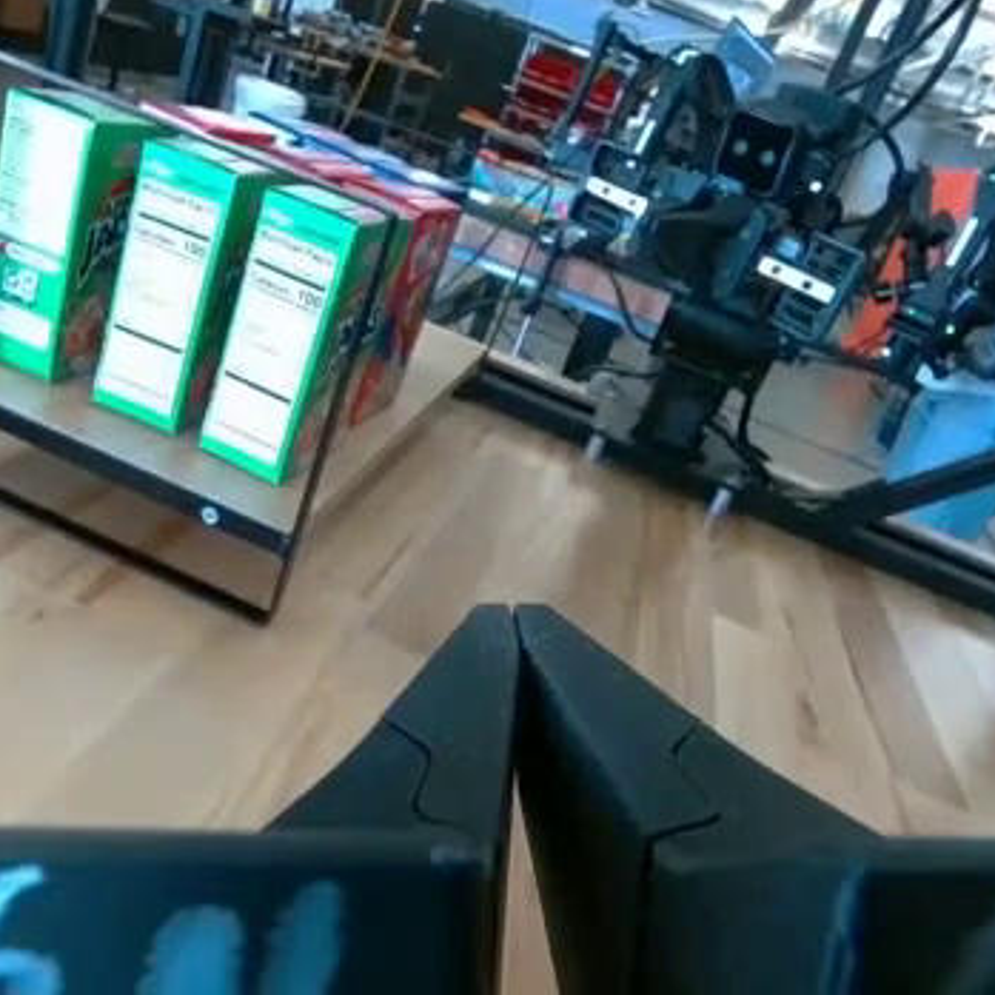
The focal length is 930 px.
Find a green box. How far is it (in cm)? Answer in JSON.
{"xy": [312, 258], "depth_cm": 37.1}
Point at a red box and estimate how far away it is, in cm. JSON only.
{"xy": [426, 212], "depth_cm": 45.9}
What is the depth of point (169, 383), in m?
0.409
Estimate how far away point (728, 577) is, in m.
0.611
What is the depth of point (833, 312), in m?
0.533
